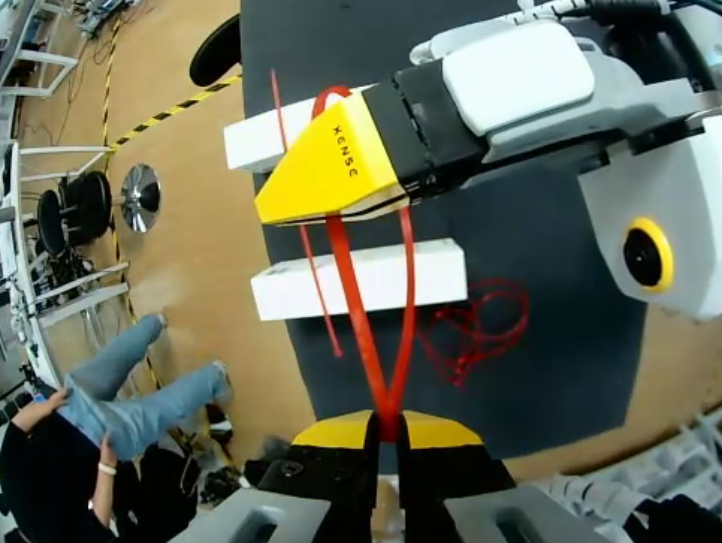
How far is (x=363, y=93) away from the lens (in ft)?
0.22

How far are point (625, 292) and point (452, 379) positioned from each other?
0.46m

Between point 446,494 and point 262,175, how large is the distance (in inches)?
20.50

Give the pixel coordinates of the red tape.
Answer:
(386, 386)

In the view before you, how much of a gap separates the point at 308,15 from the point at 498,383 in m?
0.74

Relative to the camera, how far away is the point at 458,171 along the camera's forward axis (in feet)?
0.26

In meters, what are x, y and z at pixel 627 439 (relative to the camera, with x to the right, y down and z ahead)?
(1.621, 1.053, 1.231)

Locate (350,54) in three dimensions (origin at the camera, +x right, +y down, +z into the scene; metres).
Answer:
(-0.026, -0.348, 0.424)

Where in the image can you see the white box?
(383, 278)

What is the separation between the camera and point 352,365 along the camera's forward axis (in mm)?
544

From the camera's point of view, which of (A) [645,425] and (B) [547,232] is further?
(A) [645,425]

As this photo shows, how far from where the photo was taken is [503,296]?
47.6 cm

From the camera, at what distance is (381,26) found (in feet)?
1.32

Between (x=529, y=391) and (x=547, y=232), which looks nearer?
(x=547, y=232)

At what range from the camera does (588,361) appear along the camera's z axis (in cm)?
47.1

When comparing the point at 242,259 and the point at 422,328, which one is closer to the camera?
the point at 422,328

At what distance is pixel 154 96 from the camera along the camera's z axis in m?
1.28

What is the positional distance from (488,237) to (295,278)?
0.960 ft

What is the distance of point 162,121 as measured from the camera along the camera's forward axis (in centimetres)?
130.4
